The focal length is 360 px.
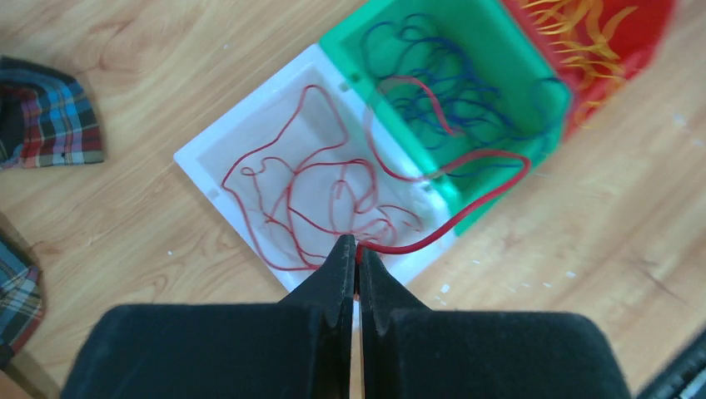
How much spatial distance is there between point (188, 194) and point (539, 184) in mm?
318

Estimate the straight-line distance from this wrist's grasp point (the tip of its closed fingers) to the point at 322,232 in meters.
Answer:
0.168

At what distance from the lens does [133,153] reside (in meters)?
0.298

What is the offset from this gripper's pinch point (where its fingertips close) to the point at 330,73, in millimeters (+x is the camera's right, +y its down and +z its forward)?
(-18, -104, 88)

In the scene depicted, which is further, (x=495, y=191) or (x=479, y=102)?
(x=479, y=102)

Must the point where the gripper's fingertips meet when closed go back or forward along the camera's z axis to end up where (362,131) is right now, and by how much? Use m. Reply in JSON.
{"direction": "forward", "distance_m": 0.097}

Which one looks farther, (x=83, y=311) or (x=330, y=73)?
(x=83, y=311)

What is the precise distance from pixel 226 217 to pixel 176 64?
6.31 inches

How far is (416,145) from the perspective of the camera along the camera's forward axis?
24.4 centimetres

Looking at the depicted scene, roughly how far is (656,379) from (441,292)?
9.56 inches

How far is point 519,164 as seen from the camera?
0.939ft

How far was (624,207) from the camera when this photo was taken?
0.349 metres

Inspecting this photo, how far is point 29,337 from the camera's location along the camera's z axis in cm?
28.7

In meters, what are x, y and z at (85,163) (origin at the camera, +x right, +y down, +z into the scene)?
(-0.216, -0.031, 0.280)

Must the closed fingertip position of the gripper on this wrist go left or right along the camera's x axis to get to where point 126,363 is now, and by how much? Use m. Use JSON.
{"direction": "left", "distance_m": 0.020}

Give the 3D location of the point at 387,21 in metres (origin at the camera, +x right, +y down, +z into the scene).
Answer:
(0.021, -0.134, 0.263)

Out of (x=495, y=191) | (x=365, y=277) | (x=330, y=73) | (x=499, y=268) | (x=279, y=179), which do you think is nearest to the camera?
(x=365, y=277)

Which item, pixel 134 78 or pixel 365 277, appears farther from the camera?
pixel 134 78

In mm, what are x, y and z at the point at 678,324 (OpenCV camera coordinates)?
(321, 122, 357)

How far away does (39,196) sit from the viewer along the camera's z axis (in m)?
0.289

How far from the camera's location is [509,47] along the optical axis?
25.6 centimetres

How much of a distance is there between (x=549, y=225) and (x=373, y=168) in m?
0.179

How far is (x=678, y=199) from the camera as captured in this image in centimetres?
35.5

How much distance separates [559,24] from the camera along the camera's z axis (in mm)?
315

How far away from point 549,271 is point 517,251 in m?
0.038

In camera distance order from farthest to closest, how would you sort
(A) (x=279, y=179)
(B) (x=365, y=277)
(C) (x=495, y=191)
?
(A) (x=279, y=179), (C) (x=495, y=191), (B) (x=365, y=277)

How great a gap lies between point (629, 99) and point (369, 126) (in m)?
0.285
